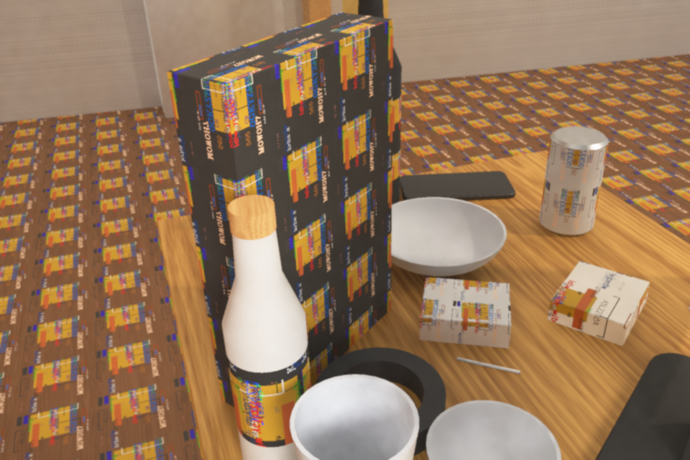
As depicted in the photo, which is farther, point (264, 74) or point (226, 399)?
point (226, 399)

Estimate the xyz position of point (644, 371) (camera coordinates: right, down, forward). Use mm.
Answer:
(272, 129, 606)

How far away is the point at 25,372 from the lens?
5.336 feet

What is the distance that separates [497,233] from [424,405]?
29.1 cm

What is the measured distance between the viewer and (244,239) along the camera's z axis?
430mm

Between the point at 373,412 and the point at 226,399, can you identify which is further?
the point at 226,399

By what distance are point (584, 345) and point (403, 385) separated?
0.615 feet

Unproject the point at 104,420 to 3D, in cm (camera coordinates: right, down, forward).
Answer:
(-53.4, 42.4, 148.3)

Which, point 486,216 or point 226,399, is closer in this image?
point 226,399

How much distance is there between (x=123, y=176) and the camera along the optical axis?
101.20 inches

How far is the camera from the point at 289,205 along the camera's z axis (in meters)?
0.511

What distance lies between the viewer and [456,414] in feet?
1.800

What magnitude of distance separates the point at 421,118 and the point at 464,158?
46.2cm

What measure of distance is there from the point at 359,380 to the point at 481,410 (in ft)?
0.471

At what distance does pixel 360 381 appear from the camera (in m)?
0.463

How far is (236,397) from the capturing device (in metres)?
0.492

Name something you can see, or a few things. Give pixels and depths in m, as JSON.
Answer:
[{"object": "box", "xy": [466, 313], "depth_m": 0.656}]

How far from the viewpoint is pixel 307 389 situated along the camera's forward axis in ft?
1.639
